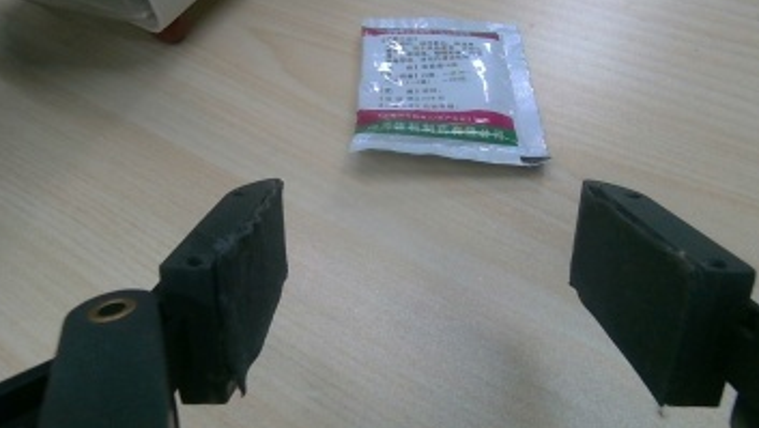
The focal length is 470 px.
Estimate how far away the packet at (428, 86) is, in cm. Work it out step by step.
True size ~ 6.8 cm
Opposite edges: (361, 81), (534, 96)
Apparent size = sqrt((534 - 361)**2 + (96 - 81)**2) = 174 px
Depth = focal length * true size / apparent size = 470 * 6.8 / 174 = 18.4 cm
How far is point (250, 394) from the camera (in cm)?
12.6
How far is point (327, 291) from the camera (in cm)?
14.2
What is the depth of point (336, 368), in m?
0.129
